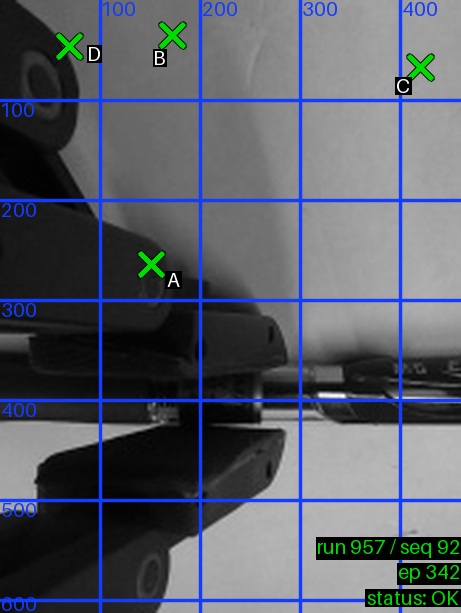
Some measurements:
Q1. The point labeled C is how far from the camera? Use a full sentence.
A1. The camera is separated from the point labeled C by 3.3 in.

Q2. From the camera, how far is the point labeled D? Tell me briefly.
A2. The depth at the point labeled D is 3.3 in.

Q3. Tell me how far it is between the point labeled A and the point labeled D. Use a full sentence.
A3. Between the point labeled A and the point labeled D, the distance is 1.4 in.

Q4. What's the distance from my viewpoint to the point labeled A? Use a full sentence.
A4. The range from the camera to the point labeled A is 2.9 in.

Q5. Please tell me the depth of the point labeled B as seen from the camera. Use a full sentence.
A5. Seen from the camera, the point labeled B lies at a depth of 3.3 in.

